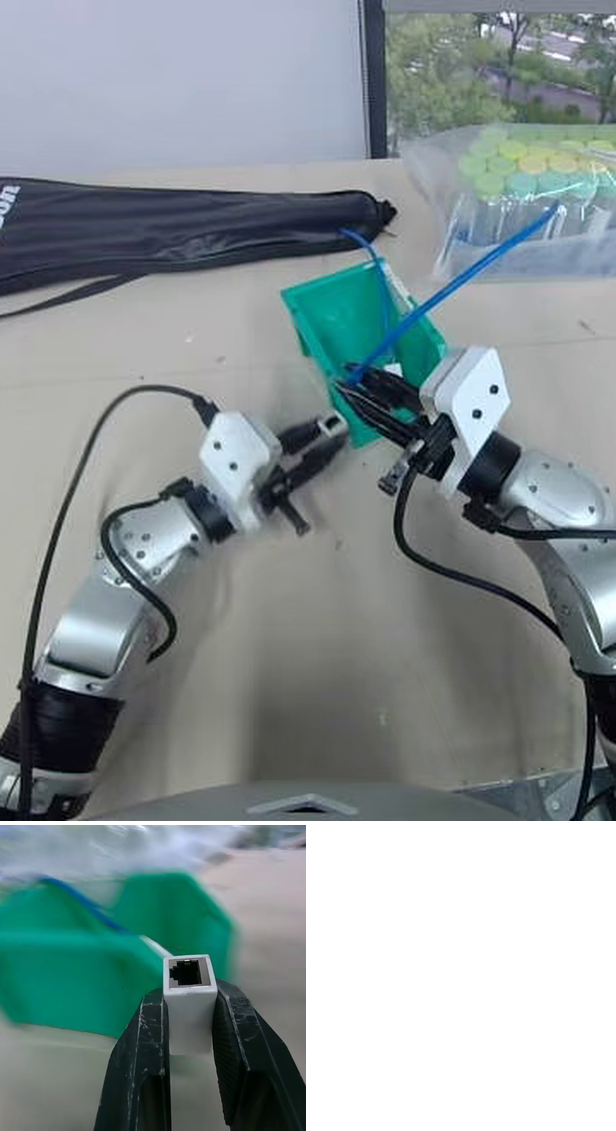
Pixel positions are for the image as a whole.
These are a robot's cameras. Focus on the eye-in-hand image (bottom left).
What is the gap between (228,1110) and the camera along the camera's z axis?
0.214ft

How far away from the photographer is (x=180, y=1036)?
88mm

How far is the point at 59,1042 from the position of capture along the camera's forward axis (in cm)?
15.6

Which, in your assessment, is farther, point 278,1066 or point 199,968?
point 199,968

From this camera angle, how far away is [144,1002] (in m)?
0.080

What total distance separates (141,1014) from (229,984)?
33mm

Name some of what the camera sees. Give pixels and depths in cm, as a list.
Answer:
- white coupler [189, 997]: 7.8 cm

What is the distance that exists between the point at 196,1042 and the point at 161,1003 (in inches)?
0.89

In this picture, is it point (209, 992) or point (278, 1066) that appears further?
point (209, 992)

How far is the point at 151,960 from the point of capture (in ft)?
0.341

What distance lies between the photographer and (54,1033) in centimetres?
16.3

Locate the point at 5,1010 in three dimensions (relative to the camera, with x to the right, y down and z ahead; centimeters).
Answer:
(-9.8, 2.1, 17.0)

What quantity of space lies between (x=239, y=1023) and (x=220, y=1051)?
1.1cm

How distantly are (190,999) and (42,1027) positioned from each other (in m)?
0.127

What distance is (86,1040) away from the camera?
152 millimetres

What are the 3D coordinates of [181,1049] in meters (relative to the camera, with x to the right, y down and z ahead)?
(0.010, 0.026, 0.091)

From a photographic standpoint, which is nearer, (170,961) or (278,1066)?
(278,1066)

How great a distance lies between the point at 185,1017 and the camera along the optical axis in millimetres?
83
